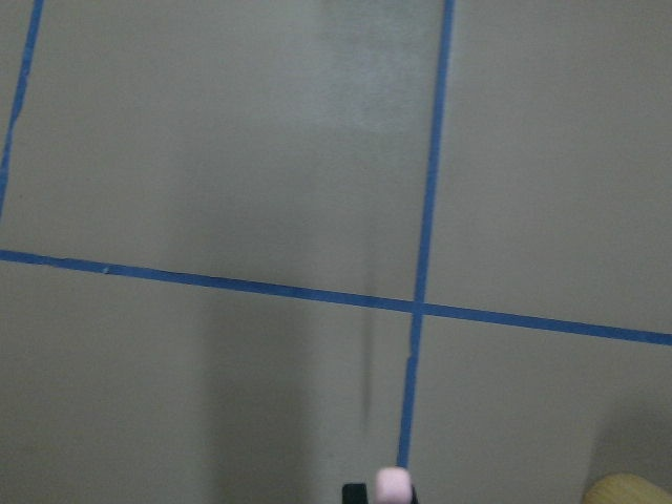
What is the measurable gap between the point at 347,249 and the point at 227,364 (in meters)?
0.151

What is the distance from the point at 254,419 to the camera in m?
0.434

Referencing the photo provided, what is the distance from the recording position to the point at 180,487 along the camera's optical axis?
1.406 ft

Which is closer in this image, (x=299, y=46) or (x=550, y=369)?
(x=550, y=369)

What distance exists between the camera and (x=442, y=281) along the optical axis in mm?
445

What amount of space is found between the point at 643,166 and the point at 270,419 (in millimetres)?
415

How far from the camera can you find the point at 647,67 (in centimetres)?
46.2

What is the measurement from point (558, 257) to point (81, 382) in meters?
0.449

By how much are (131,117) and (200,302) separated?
191 millimetres

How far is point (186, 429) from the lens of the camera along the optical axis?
0.434m

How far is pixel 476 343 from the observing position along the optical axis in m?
0.439

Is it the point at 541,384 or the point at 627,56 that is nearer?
the point at 541,384

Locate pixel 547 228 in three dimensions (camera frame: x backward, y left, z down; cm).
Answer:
(-44.8, -19.4, -2.0)

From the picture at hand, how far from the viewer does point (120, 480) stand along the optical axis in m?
0.430

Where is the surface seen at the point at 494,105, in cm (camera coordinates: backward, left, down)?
(-46.1, -14.9, -13.8)

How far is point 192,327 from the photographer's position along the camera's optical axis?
0.443 metres

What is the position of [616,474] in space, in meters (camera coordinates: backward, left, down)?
(-0.424, -0.245, 0.196)

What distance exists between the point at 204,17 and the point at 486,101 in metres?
0.286

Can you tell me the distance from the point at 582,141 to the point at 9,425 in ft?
1.929

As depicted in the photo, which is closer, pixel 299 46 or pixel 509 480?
pixel 509 480

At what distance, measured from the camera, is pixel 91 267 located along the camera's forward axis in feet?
1.478
